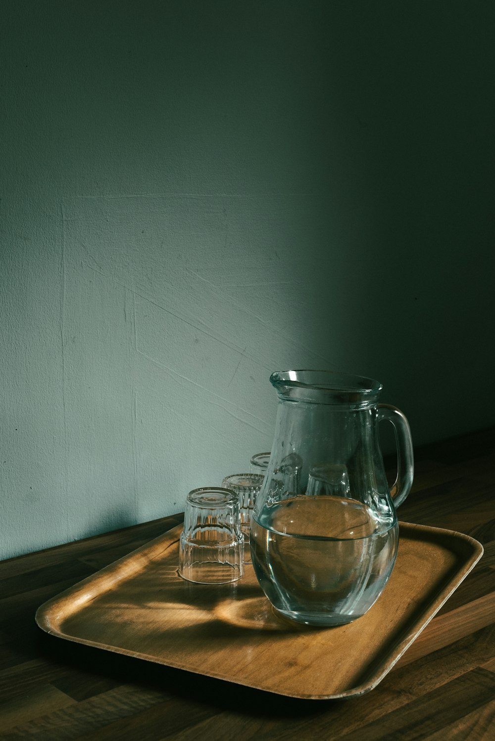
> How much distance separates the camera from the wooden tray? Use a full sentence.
From the lens, the wooden tray is about 1017 mm away.
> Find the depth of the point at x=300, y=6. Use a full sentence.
The range from the camera to the point at x=300, y=6 is 1374 mm.
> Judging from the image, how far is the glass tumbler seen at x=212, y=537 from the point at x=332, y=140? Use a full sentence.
Taking depth into account, the glass tumbler seen at x=212, y=537 and the point at x=332, y=140 are 563 mm apart.
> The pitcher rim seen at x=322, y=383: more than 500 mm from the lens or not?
Yes
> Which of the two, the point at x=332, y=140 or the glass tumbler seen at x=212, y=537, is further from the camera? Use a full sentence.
As for the point at x=332, y=140 and the glass tumbler seen at x=212, y=537, the farther away is the point at x=332, y=140.
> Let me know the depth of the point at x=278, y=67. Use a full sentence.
Seen from the camera, the point at x=278, y=67 lies at a depth of 1360 mm.
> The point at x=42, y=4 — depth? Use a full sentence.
The point at x=42, y=4 lies at roughly 1141 mm from the camera.
